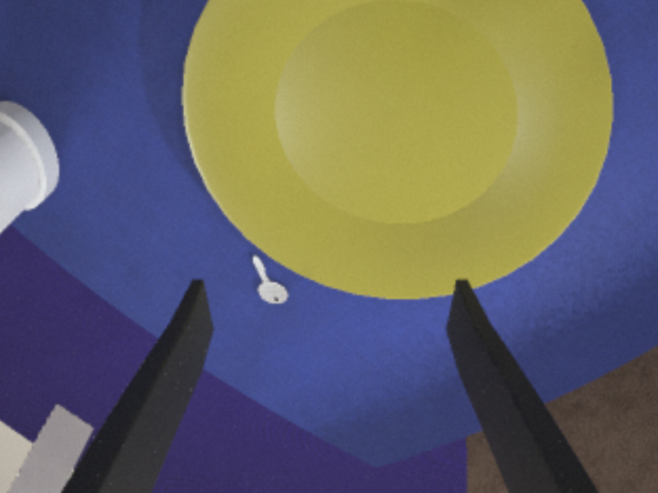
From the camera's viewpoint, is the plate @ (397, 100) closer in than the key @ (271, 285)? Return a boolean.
True
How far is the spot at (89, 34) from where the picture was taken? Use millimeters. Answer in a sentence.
The spot at (89, 34) appears at a camera distance of 240 mm.
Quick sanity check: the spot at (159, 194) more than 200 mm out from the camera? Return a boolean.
True
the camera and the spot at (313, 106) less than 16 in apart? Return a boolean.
True
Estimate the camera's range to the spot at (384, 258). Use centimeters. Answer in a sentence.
From the lens, the spot at (384, 258) is about 29.6 cm away.
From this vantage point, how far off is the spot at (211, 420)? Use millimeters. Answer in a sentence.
Measured from the camera, the spot at (211, 420) is 2151 mm away.
